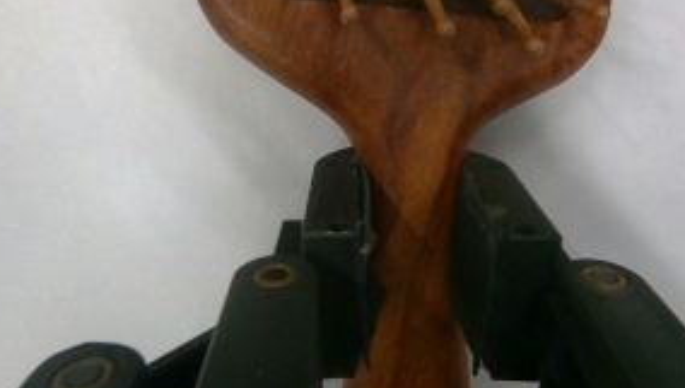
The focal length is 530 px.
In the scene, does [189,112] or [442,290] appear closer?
[442,290]

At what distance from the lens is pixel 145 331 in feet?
0.388

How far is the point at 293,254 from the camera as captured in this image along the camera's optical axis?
0.259ft

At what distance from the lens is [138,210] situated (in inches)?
4.69

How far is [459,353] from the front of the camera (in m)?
0.086

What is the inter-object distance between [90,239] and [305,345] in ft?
0.264

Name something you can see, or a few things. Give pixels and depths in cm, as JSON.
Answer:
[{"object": "handle", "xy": [413, 239], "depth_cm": 8.4}]

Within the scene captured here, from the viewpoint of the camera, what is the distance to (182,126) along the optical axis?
0.120 metres

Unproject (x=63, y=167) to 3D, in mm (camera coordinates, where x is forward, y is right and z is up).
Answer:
(118, -62, 6)

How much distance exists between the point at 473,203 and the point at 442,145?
0.035 ft

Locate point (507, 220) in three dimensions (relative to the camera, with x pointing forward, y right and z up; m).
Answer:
(0.072, 0.023, -0.004)

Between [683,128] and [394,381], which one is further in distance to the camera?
[683,128]

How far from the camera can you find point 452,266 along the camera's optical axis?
3.35 inches

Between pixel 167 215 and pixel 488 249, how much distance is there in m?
0.077

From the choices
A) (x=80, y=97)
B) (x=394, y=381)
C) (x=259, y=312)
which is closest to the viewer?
(x=259, y=312)

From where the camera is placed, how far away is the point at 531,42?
7.8 centimetres

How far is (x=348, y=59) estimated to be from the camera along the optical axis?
81 millimetres
